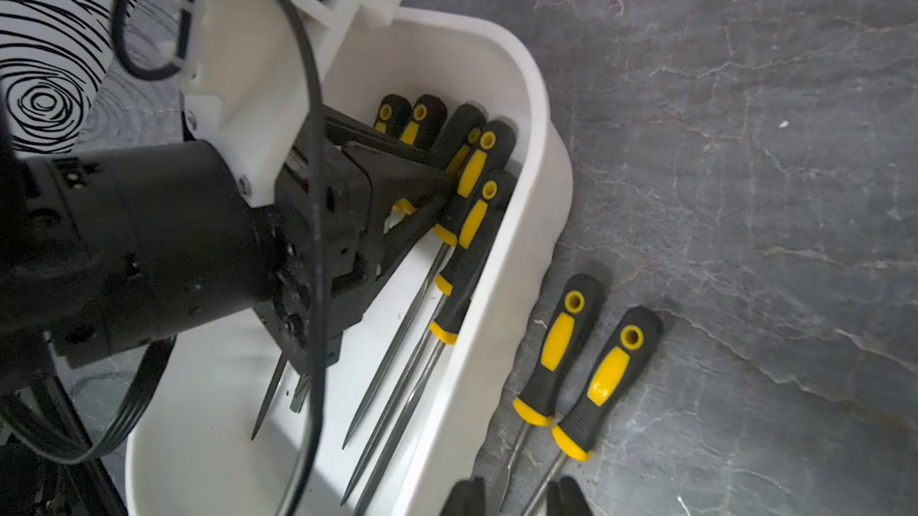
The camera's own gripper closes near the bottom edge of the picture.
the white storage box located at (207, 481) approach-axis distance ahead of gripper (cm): 8.3
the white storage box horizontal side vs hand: left
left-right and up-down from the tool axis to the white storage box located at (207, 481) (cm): left 14.9 / down 10.5
